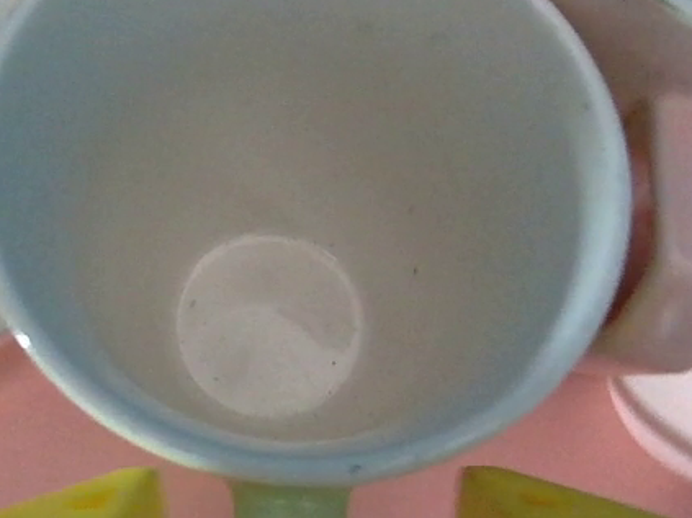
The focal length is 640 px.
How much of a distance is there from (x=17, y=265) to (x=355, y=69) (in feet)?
0.212

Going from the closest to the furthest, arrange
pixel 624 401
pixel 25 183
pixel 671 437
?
pixel 25 183
pixel 671 437
pixel 624 401

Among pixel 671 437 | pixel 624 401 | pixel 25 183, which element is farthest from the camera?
pixel 624 401

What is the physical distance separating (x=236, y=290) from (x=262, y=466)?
0.339ft

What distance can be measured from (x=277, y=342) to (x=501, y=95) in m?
0.090

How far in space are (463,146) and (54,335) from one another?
6.9 centimetres

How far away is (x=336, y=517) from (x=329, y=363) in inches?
3.52

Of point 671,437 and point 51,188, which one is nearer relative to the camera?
point 51,188

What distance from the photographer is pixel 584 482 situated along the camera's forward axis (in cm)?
17.2

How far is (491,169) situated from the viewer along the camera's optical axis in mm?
102

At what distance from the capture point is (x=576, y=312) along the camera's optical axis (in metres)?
0.076

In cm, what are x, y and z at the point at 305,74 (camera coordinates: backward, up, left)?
(-11.2, 3.2, 0.7)

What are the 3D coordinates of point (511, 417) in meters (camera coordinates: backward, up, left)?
(-0.070, -0.017, -0.018)

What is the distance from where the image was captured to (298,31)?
10.4cm

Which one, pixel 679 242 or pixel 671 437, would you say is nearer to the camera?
pixel 679 242

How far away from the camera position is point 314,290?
166 mm

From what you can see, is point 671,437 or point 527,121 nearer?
point 527,121

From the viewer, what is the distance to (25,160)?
0.076 metres

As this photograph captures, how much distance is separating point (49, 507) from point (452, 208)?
79mm

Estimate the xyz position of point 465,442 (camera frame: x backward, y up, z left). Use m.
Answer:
(-0.068, -0.019, -0.012)

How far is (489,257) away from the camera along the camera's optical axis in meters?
0.105

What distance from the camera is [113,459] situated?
155 millimetres

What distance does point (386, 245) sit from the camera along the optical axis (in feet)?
0.475
